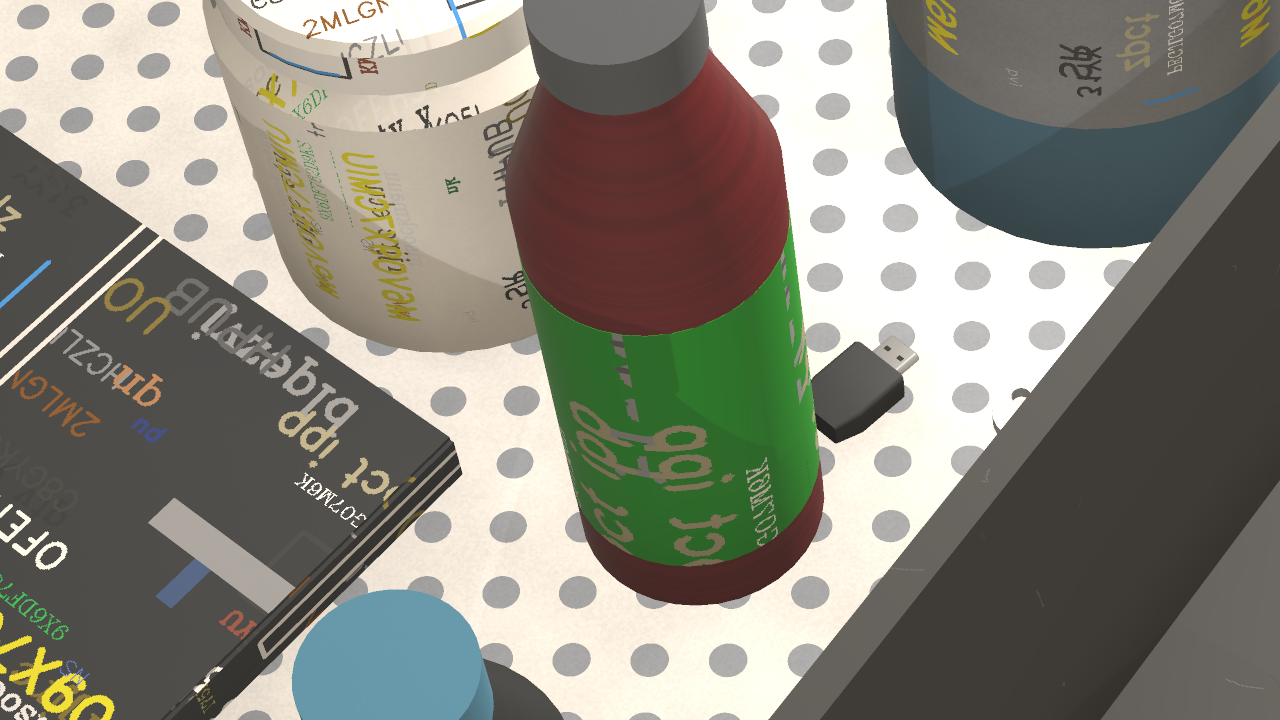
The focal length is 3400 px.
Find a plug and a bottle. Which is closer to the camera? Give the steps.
Plug: pixel (860, 387), depth ≈ 69.4 cm
Bottle: pixel (665, 300), depth ≈ 59.4 cm
Compare the depths: 59.4 < 69.4
Closer: bottle
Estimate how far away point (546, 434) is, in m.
0.705
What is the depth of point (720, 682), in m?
0.666
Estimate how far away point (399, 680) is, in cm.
53.0
